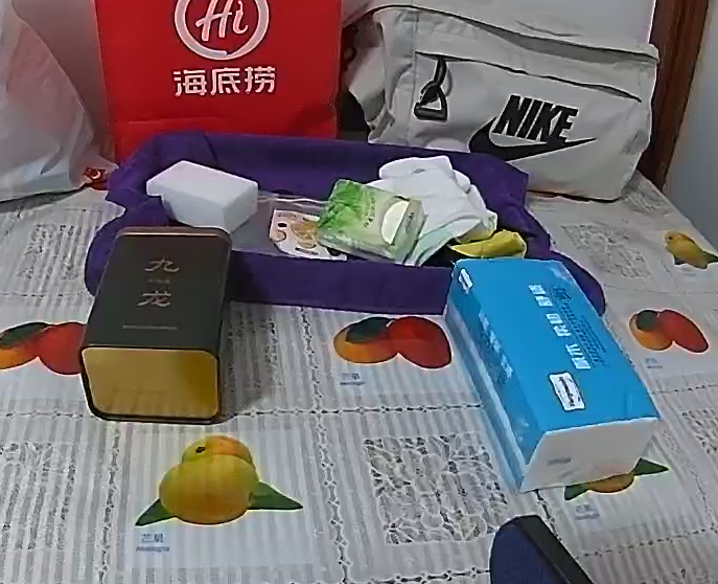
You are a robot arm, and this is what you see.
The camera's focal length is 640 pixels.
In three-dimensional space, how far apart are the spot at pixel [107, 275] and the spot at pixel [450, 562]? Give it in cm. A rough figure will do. 26 centimeters.
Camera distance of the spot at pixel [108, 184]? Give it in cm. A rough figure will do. 53 centimeters.
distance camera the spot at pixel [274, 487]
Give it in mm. 343 millimeters.
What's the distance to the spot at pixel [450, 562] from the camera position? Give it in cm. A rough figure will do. 32 centimeters.
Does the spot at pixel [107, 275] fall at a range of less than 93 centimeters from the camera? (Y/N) Y.
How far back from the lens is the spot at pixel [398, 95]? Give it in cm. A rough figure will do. 63 centimeters.
